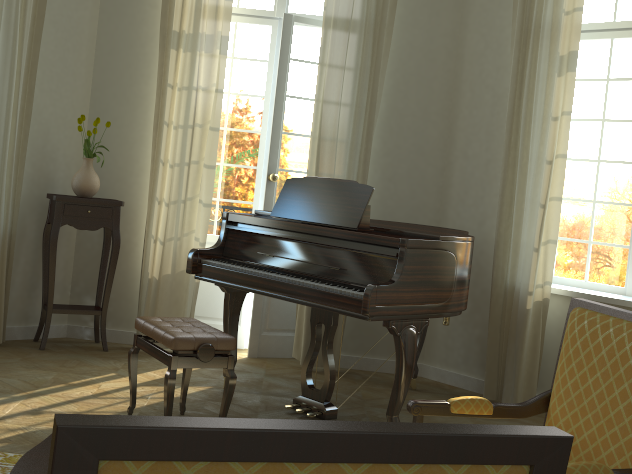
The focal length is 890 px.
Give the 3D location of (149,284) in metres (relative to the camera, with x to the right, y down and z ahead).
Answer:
(-1.26, 0.36, 6.68)

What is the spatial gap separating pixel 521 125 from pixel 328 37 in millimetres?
1571

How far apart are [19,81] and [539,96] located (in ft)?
12.0

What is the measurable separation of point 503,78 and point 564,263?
142 cm

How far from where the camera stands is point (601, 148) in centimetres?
637

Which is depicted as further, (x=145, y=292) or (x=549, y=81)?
(x=145, y=292)

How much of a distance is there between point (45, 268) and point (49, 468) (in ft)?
19.1

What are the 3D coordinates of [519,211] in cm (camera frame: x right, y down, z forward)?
(142, -18, 629)

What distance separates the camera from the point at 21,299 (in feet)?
21.7

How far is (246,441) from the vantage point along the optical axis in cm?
104

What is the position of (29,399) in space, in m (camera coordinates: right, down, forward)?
(-1.63, 0.93, 5.03)

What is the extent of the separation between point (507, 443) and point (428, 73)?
5933 millimetres

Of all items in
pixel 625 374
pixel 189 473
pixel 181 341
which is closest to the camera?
pixel 189 473

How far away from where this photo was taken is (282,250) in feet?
17.5

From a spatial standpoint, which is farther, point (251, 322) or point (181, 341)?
point (251, 322)

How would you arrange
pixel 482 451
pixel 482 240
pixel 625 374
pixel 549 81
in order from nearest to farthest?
pixel 482 451 → pixel 625 374 → pixel 549 81 → pixel 482 240

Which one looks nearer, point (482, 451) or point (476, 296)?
point (482, 451)

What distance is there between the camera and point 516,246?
6303 millimetres

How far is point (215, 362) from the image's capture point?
4571 mm

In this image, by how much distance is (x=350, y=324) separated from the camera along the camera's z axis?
274 inches

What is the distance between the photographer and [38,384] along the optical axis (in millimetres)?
5383

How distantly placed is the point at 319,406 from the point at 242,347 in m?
1.98

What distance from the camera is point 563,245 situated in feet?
21.5
